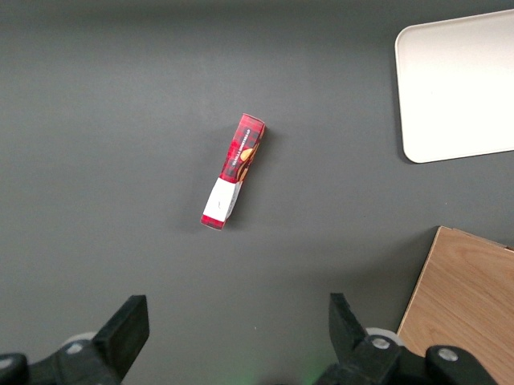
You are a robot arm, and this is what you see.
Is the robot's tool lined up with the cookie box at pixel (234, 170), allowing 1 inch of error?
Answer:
no
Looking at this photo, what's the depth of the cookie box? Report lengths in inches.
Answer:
That's 21.5 inches.
